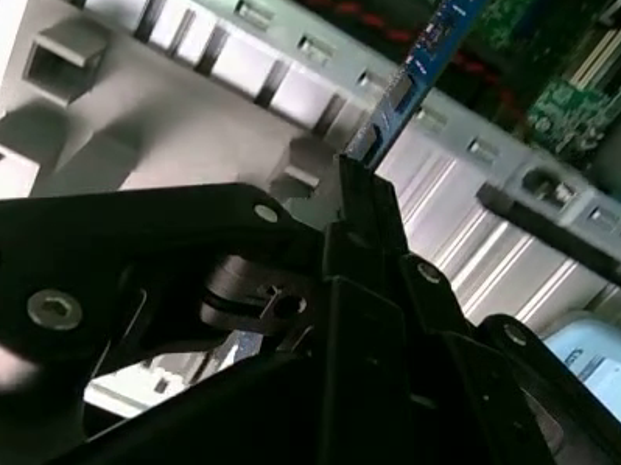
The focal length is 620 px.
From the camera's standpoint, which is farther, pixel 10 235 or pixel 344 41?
pixel 344 41

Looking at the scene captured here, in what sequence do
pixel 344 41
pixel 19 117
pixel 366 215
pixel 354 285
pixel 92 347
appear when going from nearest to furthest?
pixel 92 347, pixel 354 285, pixel 366 215, pixel 344 41, pixel 19 117

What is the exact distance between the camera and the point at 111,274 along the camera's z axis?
0.084 metres

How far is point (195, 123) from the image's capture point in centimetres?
37.7

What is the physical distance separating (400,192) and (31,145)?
0.743 ft

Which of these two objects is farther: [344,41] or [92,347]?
[344,41]

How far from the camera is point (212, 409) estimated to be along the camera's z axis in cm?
7.6

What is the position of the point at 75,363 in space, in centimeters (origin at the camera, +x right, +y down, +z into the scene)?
(-2.7, 1.5, 7.1)

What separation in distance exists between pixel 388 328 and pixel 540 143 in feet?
1.026

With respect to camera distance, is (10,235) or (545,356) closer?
(10,235)

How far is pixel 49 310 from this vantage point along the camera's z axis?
0.075 m

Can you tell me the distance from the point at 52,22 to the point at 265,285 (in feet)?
1.004

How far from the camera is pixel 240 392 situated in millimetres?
80

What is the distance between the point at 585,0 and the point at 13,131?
1.032 ft

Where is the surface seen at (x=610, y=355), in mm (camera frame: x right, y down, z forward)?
(207, 85, 421)

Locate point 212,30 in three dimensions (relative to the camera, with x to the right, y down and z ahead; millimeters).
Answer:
(-57, -117, 358)

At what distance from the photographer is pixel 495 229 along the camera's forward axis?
413 millimetres

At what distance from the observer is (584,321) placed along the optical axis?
0.416 m

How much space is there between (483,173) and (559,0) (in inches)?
5.91

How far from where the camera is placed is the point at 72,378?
2.83 inches

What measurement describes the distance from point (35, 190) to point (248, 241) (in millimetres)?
303

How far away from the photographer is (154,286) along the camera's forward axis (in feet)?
0.326

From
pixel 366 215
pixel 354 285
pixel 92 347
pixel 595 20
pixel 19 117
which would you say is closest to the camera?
pixel 92 347
